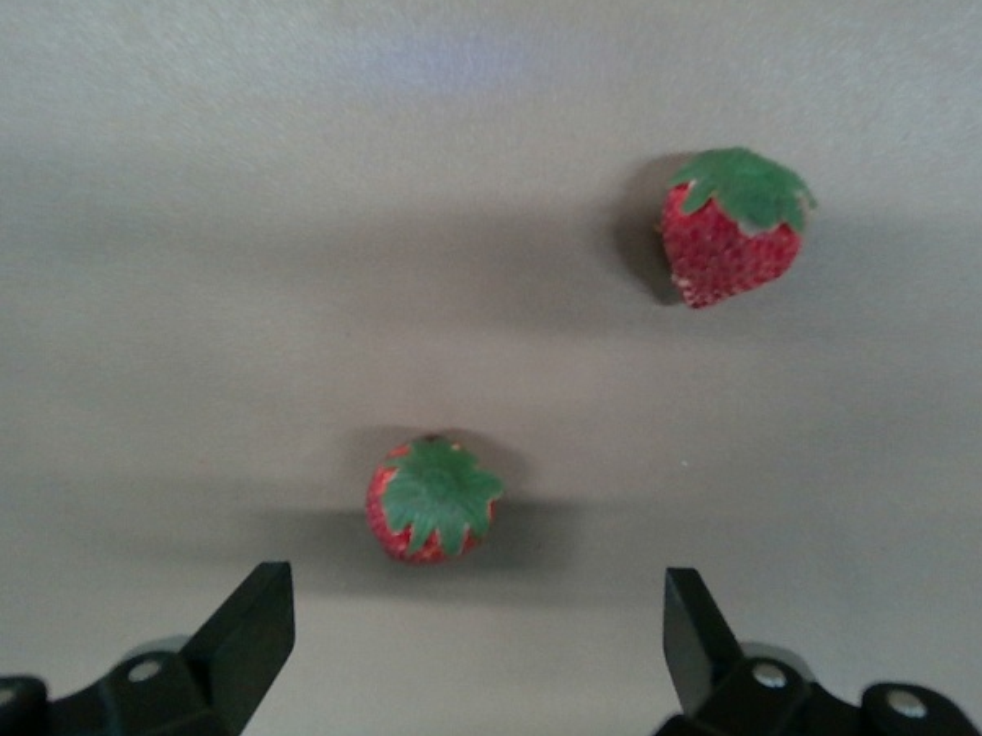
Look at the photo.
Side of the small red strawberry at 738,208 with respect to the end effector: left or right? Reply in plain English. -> Compared with the jaws, the small red strawberry at 738,208 is off to the right.
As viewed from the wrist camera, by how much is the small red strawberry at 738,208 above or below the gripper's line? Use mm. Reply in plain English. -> Seen from the wrist camera, the small red strawberry at 738,208 sits off the gripper axis vertically, at 92 mm up.
